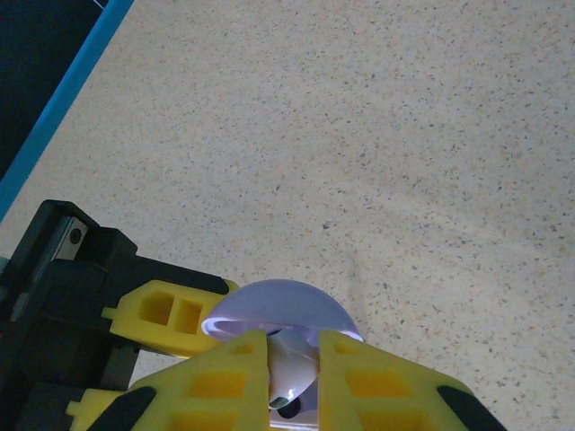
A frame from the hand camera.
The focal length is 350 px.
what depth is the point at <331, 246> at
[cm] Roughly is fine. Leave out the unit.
30

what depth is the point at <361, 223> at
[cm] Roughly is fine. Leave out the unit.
30

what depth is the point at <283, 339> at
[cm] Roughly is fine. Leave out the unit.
9

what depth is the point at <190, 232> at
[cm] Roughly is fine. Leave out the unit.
37

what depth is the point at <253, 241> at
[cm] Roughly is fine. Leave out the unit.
34

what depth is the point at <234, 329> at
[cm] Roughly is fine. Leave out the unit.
11

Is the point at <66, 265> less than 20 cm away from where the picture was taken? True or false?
True

